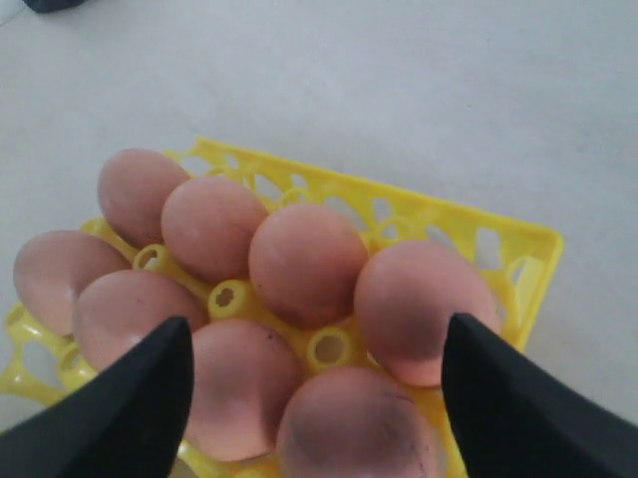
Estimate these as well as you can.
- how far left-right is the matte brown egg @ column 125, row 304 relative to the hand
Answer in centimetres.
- Left by 6.6 centimetres
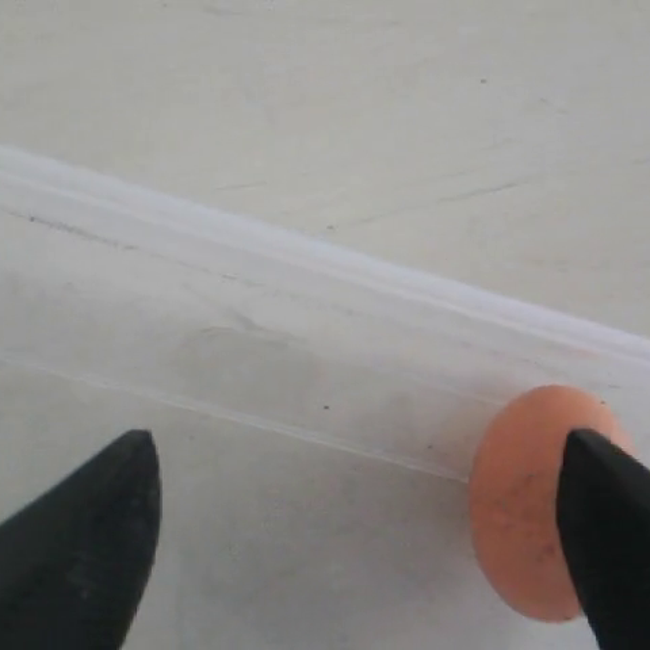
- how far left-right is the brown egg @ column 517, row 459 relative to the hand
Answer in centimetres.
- Right by 3.7 centimetres
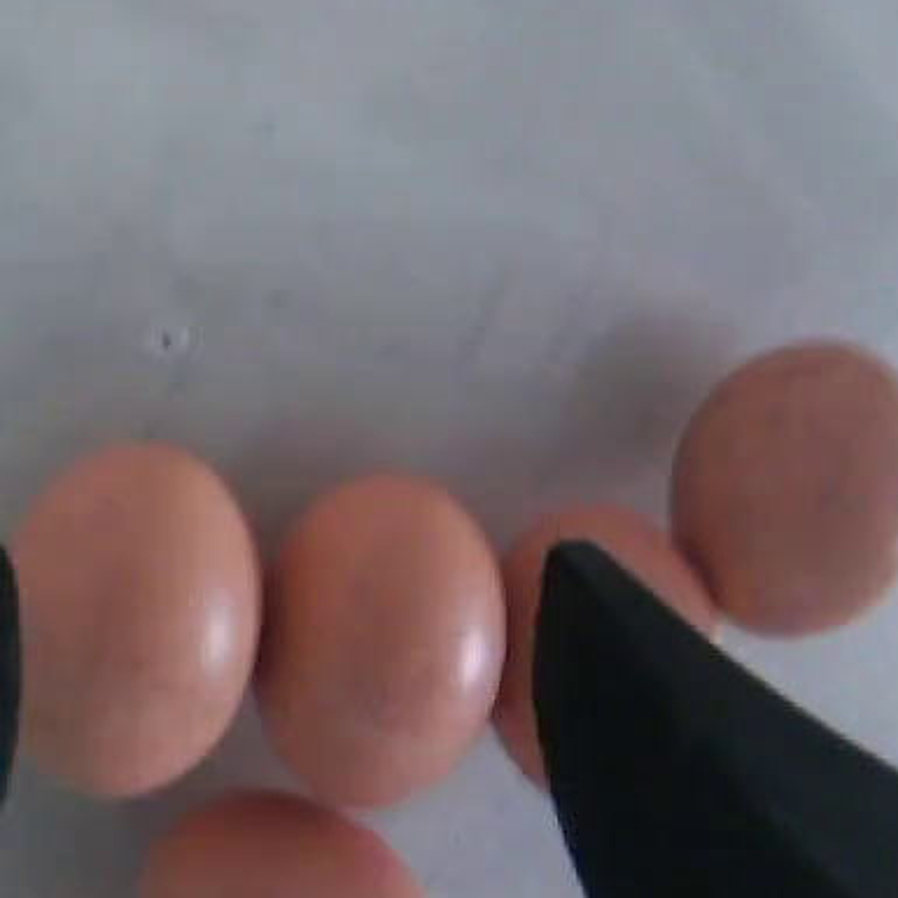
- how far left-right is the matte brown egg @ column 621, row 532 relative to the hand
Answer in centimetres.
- Right by 6.1 centimetres
